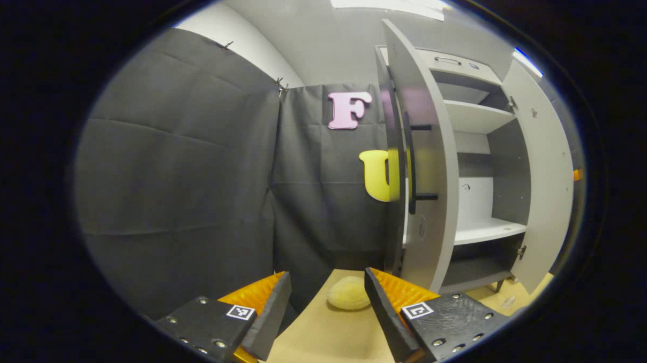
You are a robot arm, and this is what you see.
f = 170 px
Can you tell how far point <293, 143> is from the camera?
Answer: roughly 41.6 in
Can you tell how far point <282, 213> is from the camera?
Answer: roughly 38.8 in
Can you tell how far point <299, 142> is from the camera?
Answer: roughly 41.4 in
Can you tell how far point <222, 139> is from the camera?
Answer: roughly 26.9 in
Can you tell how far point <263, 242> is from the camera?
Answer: roughly 34.6 in
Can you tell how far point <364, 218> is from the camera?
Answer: roughly 35.6 in
